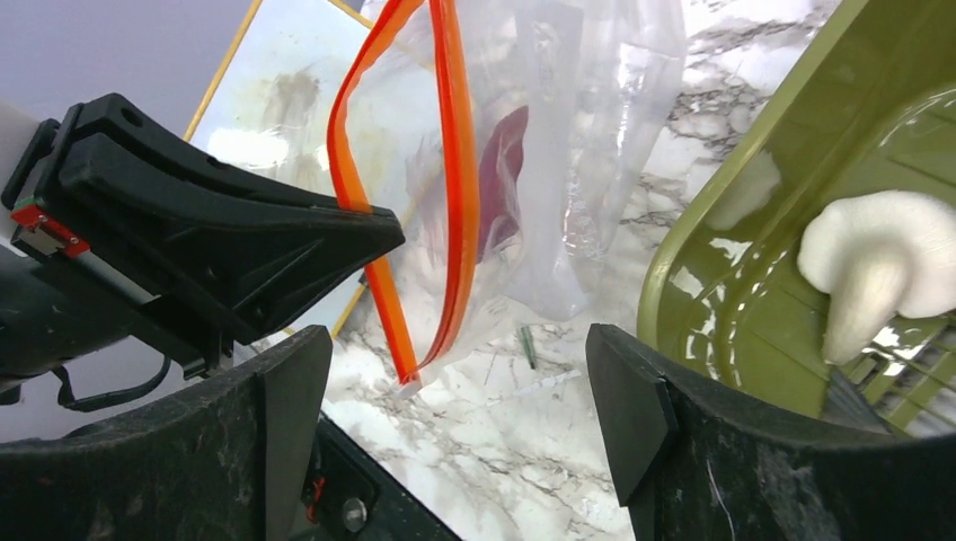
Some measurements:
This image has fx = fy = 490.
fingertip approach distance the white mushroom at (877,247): 4 inches
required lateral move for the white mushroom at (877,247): Right
